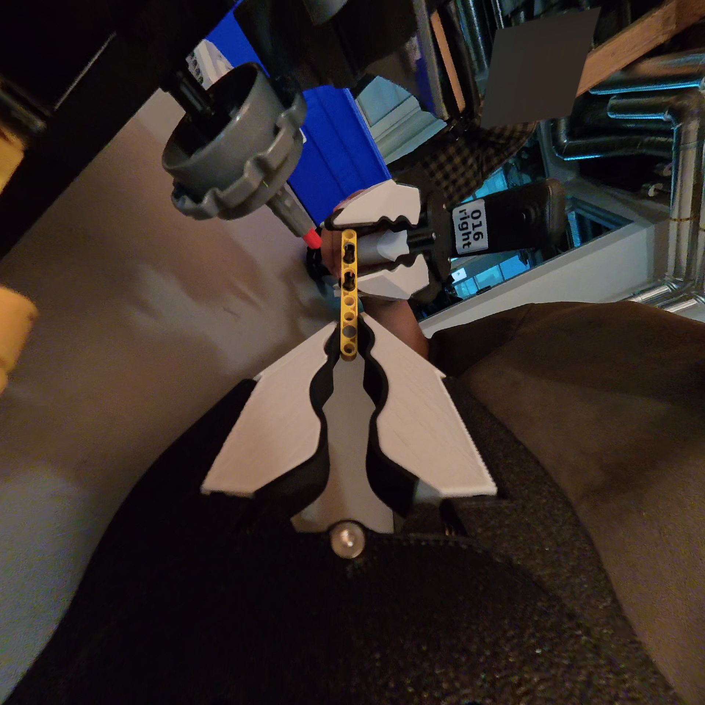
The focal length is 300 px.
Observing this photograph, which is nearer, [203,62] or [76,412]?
[76,412]

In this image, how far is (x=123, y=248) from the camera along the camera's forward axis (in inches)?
5.13

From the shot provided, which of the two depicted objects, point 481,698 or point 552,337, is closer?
point 481,698

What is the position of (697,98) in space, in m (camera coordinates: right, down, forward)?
(2.002, -1.471, 1.717)

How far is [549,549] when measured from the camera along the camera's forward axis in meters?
0.054

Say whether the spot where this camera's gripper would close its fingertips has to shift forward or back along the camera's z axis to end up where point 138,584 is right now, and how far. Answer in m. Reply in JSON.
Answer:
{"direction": "back", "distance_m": 0.103}

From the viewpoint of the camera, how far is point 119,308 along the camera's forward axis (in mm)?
118

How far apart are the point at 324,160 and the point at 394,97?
596.2 centimetres

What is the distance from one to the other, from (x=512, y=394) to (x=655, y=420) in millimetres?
99

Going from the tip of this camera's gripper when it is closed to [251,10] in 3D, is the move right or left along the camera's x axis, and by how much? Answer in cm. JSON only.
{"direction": "left", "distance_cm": 2.3}

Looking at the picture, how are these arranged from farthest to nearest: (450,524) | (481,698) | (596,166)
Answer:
(596,166), (450,524), (481,698)

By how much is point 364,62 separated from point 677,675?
285 mm

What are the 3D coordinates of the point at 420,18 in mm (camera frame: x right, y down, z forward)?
(13, -65, 58)

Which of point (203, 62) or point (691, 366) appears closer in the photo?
point (203, 62)

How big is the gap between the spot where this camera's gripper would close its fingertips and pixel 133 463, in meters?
0.105

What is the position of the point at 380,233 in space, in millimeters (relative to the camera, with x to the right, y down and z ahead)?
(23, -96, 237)

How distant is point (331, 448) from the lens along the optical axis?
207 mm

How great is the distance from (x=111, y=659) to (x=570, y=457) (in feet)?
0.901

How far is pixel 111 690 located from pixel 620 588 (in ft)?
0.798

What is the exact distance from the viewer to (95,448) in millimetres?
93

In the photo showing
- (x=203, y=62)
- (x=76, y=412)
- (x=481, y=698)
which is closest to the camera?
(x=481, y=698)

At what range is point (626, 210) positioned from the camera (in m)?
2.677

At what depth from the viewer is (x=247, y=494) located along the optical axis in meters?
0.063

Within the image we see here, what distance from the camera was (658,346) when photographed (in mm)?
266

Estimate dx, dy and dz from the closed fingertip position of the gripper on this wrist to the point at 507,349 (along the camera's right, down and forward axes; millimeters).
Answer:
(183, 11, 196)

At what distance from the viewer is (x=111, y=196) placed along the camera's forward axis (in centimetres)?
13.6

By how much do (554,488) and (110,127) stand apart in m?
0.119
